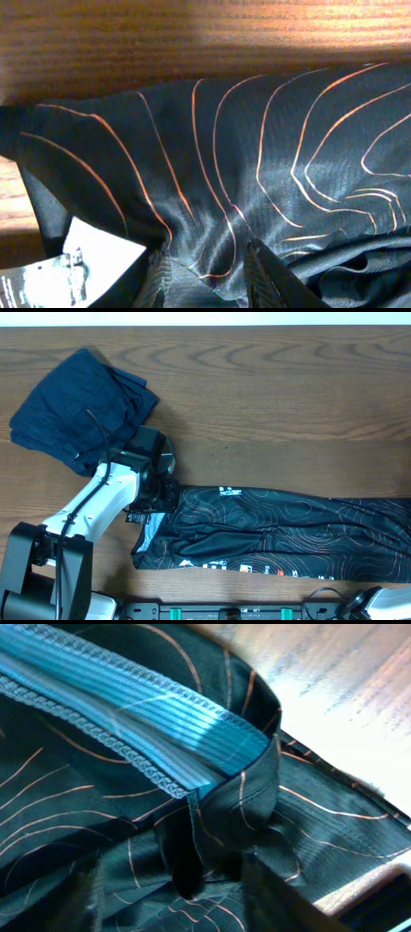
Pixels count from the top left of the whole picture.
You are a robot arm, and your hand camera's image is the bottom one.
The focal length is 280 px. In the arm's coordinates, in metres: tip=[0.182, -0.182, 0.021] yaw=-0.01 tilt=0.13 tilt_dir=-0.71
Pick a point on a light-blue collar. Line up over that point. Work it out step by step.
Light-blue collar: at (146, 715)
Going straight down, the gripper lands at: (165, 837)
Error right in the picture ≈ -0.005 m
Error up in the picture ≈ 0.049 m
Picture right, in the arm's axes = (cos(yaw), sin(yaw)) = (cos(-0.01), sin(-0.01)) = (1.000, -0.010)
Picture up, in the arm's axes = (-sin(yaw), cos(yaw)) = (0.010, 1.000)
Move = error right × picture right + error up × picture up = -0.005 × (1.000, -0.010) + 0.049 × (0.010, 1.000) = (-0.005, 0.049) m
New position = tip + move = (0.182, -0.182) + (-0.005, 0.049) = (0.177, -0.133) m
Length of the move = √((-0.005)² + 0.049²) = 0.049 m
Already lined up (within 0.02 m)? 0.049 ≥ 0.02, so no
